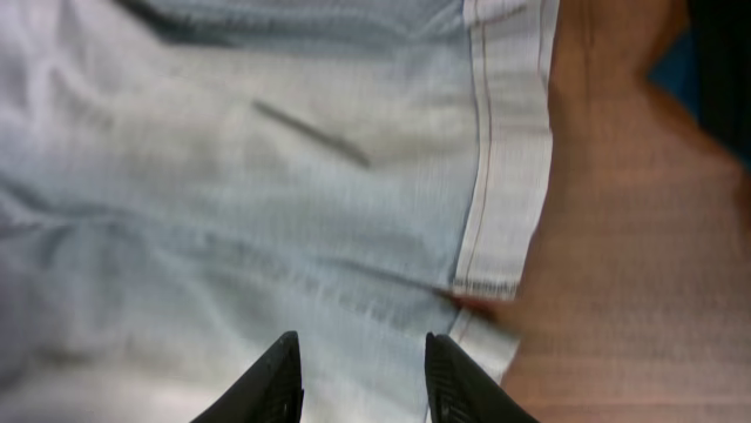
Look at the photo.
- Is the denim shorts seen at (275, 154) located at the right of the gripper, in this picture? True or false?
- false
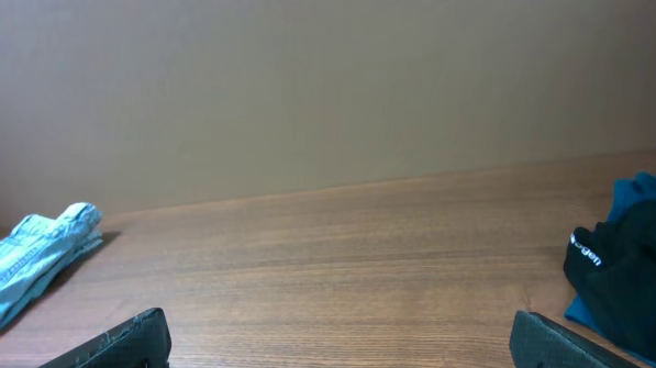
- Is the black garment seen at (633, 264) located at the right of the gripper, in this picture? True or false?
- true
